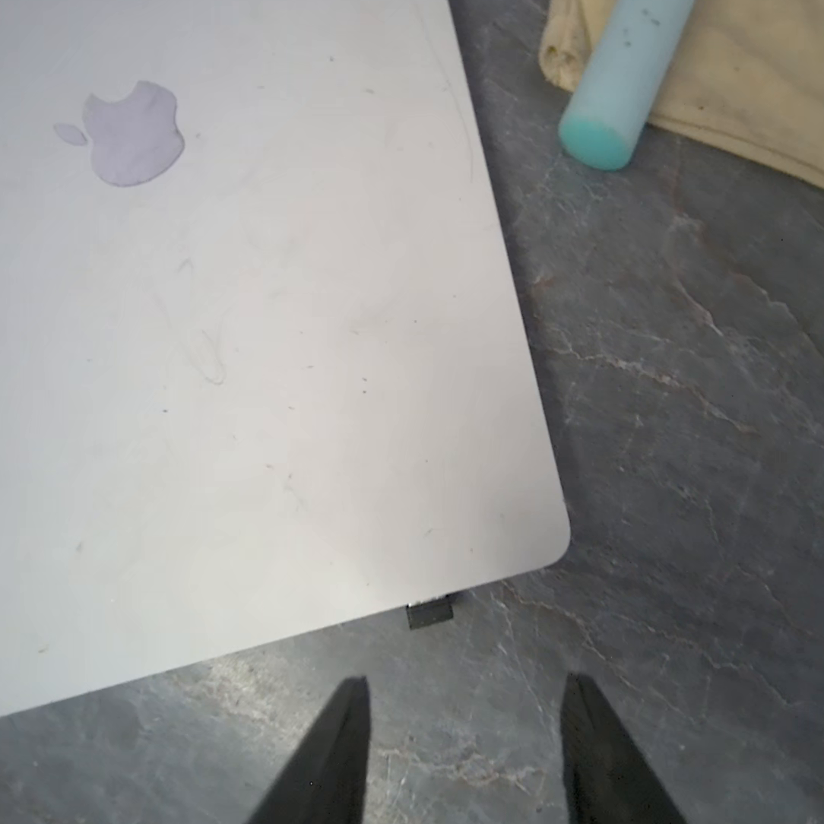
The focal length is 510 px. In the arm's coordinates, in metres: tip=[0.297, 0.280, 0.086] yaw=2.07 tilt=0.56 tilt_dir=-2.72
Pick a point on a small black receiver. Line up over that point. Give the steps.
Small black receiver: pixel (432, 613)
Spot straight below the gripper: (452, 609)
Gap right in the picture ≈ -0.006 m
Gap up in the picture ≈ -0.001 m
Picture right, in the arm's axes = (cos(yaw), sin(yaw)) = (cos(2.07), sin(2.07)) = (-0.479, 0.878)
Picture up, in the arm's axes = (-sin(yaw), cos(yaw)) = (-0.878, -0.479)
Move = gap right × picture right + gap up × picture up = -0.006 × (-0.479, 0.878) + (-0.001) × (-0.878, -0.479) = (0.004, -0.005) m
Target = tip + move = (0.297, 0.280) + (0.004, -0.005) = (0.301, 0.275) m
Distance to move = √(0.004² + (-0.005)²) = 0.006 m
Lined up before the move (within 0.02 m)? 0.006 < 0.02, so yes
